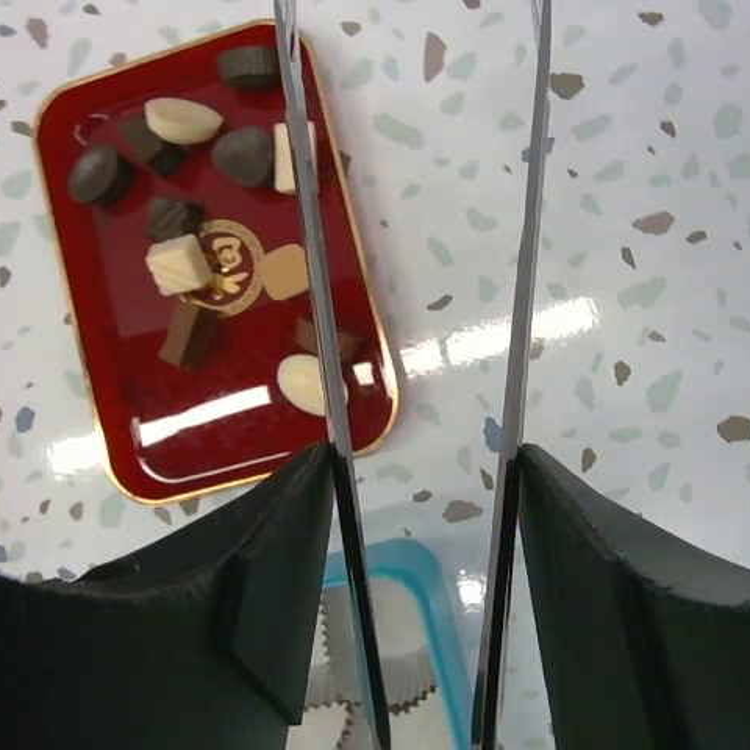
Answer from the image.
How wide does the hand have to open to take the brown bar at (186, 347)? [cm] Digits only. 2.4
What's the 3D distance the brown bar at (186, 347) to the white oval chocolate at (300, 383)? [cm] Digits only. 6.6
